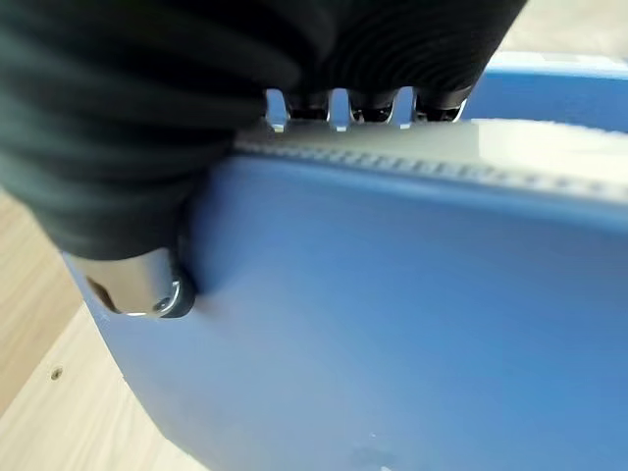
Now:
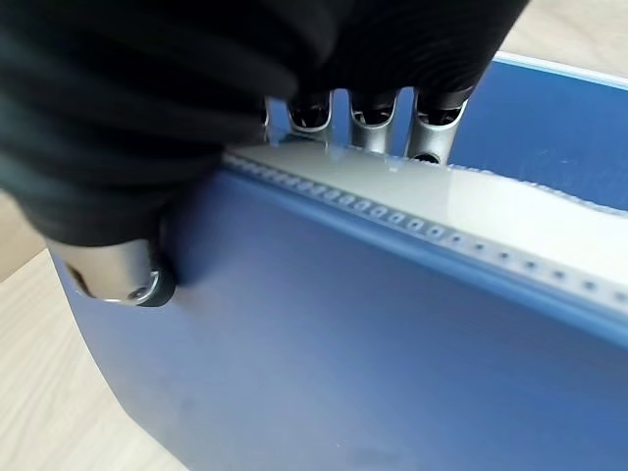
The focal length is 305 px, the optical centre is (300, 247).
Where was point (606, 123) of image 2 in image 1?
[528, 91]
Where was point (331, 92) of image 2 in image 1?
on the gripper
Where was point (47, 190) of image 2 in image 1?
on the gripper
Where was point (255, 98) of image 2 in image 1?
on the gripper
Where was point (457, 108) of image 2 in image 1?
on the gripper
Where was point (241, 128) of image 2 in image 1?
on the gripper
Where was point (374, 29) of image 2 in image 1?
on the gripper
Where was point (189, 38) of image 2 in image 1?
on the gripper
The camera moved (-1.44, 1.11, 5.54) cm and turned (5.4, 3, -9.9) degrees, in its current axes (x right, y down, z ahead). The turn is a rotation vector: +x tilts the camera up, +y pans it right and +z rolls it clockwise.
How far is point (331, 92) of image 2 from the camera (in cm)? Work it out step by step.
Same point in image 1: it moves with the camera, so can't triangulate
Depth: about 9.0 cm
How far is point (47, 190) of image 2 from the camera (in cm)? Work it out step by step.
Same point in image 1: it moves with the camera, so can't triangulate
Depth: about 6.4 cm
